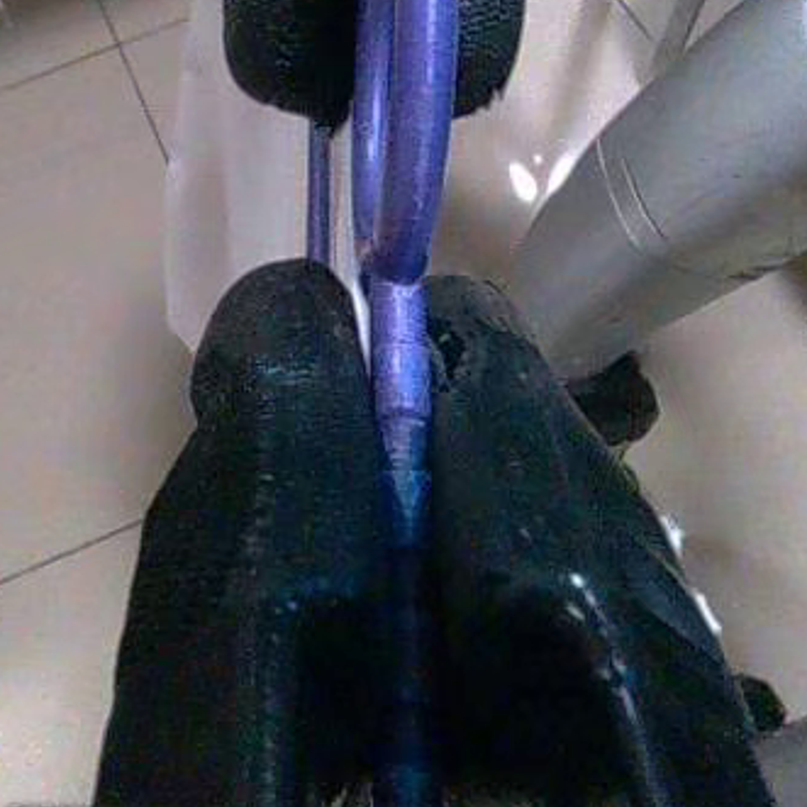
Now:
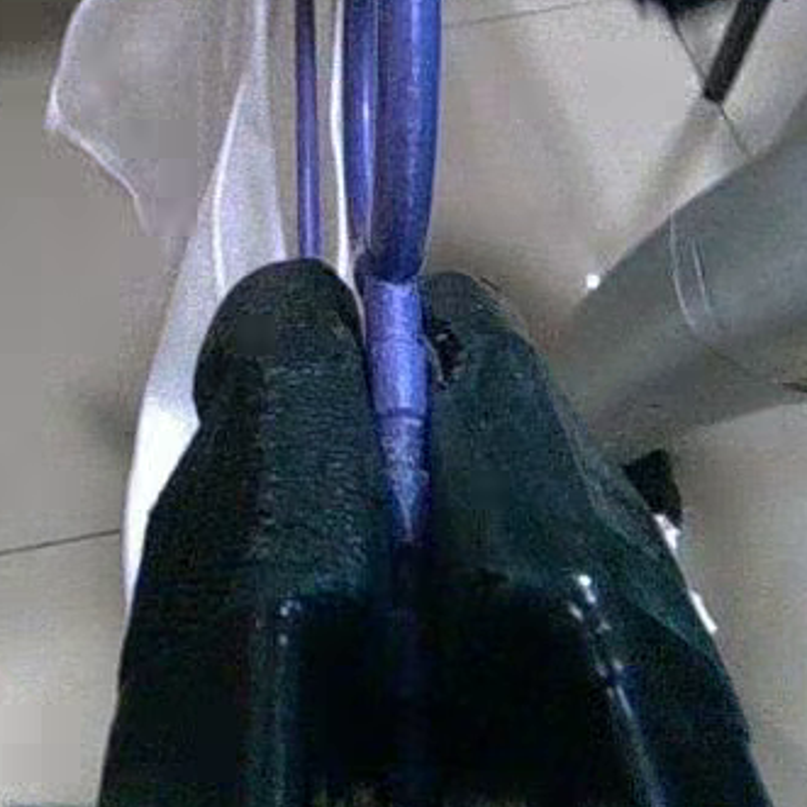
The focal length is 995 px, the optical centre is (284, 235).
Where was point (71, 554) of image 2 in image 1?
[85, 561]
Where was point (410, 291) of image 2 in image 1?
on the gripper
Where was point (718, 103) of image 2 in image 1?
out of view
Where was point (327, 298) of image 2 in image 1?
on the gripper
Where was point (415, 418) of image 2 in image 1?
on the gripper
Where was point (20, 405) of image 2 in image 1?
out of view
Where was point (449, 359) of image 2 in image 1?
on the gripper
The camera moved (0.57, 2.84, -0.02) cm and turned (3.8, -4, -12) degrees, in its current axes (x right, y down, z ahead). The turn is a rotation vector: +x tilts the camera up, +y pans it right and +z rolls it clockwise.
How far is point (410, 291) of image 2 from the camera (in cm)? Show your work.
Same point in image 1: it moves with the camera, so can't triangulate
Depth ≈ 8.1 cm
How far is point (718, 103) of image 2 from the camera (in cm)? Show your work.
Same point in image 1: out of view, so can't triangulate
Depth ≈ 110.1 cm
